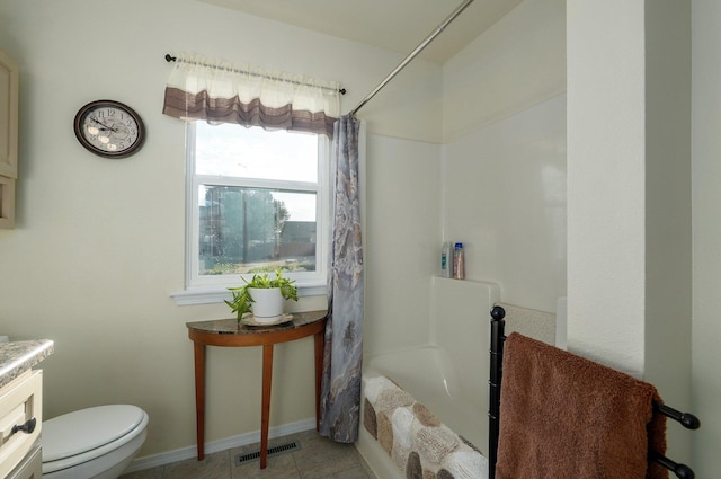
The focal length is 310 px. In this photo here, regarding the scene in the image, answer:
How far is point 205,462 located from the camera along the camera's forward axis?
1760mm

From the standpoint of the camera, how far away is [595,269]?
2.41 ft

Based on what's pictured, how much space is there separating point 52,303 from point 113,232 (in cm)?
43

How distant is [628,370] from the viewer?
2.23 ft

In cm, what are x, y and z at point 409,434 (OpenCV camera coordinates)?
(21, 82, 132)

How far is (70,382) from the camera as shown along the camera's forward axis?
1.59 meters

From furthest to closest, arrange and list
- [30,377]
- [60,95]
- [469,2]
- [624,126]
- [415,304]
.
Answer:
[415,304], [60,95], [469,2], [30,377], [624,126]

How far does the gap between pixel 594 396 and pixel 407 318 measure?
1.72m

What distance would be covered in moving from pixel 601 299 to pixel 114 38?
2.40m

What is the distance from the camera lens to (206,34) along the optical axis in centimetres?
183

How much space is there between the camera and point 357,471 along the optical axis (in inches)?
66.7

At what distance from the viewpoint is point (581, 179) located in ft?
2.51

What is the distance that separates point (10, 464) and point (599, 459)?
4.17 feet

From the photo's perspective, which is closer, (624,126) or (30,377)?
(624,126)

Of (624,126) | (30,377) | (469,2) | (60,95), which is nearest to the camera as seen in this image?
(624,126)

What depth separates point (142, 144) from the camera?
1699mm

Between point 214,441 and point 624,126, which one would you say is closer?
point 624,126

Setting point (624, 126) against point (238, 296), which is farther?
point (238, 296)

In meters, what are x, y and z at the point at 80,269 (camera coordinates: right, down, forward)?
(-1.43, 0.16, 1.60)

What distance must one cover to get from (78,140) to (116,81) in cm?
37

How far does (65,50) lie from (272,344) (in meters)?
1.82

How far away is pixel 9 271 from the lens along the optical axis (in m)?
1.50

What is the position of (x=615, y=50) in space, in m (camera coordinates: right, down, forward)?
(0.57, -0.42, 0.70)
